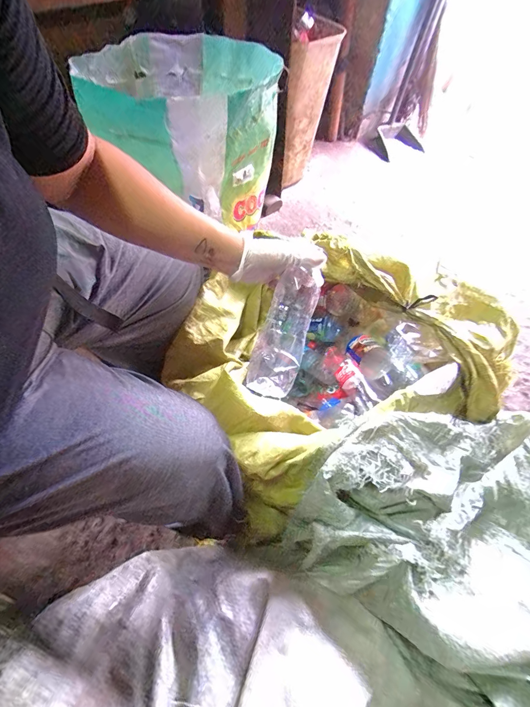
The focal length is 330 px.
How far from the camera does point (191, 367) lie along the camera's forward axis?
0.717 meters

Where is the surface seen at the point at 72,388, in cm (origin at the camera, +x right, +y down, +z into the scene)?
(-20.8, 3.8, 35.3)

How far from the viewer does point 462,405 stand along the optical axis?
26.54 inches

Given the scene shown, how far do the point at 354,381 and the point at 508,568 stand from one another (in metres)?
0.397

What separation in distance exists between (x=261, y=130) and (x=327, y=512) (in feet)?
2.388

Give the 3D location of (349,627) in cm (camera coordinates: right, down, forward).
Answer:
(14.1, 45.6, 54.3)

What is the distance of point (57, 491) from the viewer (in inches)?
12.56

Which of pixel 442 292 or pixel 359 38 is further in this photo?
pixel 359 38

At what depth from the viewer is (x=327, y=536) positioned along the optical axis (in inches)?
20.44

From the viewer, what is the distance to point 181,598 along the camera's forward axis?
564 mm

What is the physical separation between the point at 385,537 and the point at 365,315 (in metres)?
0.509

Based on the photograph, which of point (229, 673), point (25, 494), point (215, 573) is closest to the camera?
point (25, 494)

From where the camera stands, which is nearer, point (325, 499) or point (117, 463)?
point (117, 463)

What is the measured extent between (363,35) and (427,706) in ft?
7.204

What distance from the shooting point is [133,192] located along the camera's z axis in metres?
0.358

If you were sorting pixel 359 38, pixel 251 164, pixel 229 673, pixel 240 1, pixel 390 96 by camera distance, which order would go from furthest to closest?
pixel 390 96 → pixel 359 38 → pixel 240 1 → pixel 251 164 → pixel 229 673

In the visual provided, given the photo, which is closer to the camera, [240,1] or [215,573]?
[215,573]

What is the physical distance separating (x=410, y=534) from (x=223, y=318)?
1.767ft

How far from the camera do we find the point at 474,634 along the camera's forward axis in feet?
1.523

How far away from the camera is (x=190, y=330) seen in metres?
0.689

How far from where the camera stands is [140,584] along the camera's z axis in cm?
61.1

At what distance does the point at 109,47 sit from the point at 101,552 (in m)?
0.988

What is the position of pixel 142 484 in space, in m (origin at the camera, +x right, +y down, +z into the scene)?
(-0.129, 0.138, 0.344)
